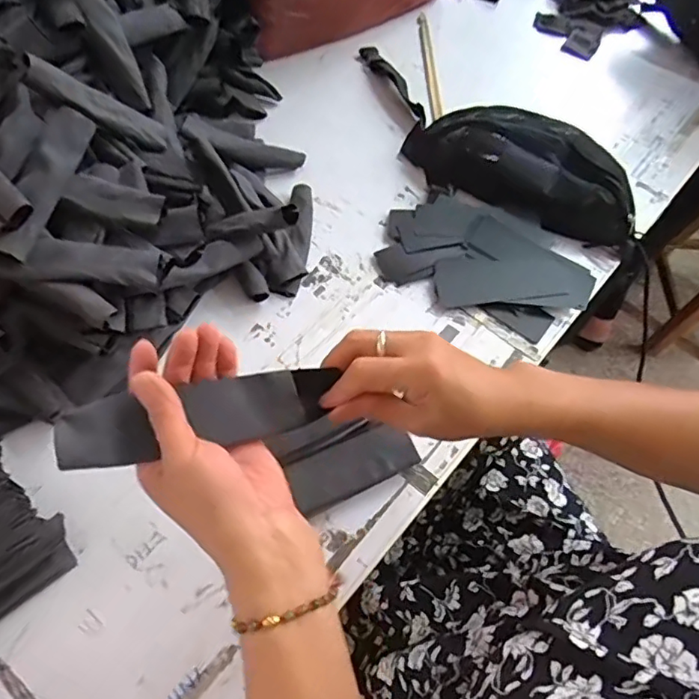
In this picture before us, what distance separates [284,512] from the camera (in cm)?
33.8

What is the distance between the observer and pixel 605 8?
902 mm

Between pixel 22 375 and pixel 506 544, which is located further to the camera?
pixel 506 544

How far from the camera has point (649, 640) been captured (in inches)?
9.86

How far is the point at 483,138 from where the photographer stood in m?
0.66

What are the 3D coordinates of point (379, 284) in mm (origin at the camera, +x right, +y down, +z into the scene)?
(34, -76, 644)

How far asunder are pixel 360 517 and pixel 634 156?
641 millimetres

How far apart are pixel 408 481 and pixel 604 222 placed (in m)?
0.41

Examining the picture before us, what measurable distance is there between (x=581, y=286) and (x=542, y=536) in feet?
0.94

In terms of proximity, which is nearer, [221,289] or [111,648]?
[111,648]

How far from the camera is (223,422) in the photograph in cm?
36.1

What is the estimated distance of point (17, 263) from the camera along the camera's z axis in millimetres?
477

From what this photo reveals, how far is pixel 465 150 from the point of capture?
66.2 cm

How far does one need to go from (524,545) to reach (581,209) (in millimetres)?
401

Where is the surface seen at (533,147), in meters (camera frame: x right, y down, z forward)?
(0.221, -0.243, 0.664)

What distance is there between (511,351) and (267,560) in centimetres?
38.8

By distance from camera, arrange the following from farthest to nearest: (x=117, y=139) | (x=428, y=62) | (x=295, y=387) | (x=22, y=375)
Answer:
1. (x=428, y=62)
2. (x=117, y=139)
3. (x=22, y=375)
4. (x=295, y=387)

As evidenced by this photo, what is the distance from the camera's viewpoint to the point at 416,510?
520mm

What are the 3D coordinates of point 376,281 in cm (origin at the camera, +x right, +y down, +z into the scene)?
(3.1, -7.9, 64.4)

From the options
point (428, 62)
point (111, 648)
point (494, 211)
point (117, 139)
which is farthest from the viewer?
point (428, 62)

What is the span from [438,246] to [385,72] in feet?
1.03

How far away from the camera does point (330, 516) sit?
0.51 m

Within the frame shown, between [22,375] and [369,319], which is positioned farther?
[369,319]
